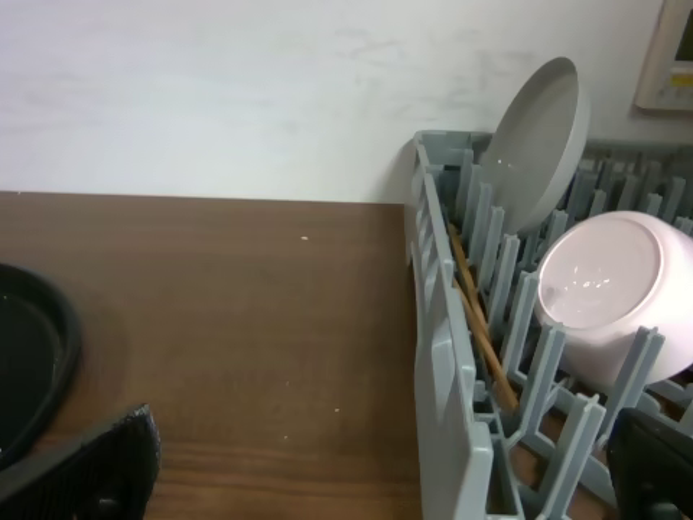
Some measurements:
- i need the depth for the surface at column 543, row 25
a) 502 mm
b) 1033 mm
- a
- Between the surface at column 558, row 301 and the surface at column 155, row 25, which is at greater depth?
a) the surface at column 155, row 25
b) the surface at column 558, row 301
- a
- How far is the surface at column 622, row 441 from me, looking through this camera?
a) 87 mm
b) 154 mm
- a
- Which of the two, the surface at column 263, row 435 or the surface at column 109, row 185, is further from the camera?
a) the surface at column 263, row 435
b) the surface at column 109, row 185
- b
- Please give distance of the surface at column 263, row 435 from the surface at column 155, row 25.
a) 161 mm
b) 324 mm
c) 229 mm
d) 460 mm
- d
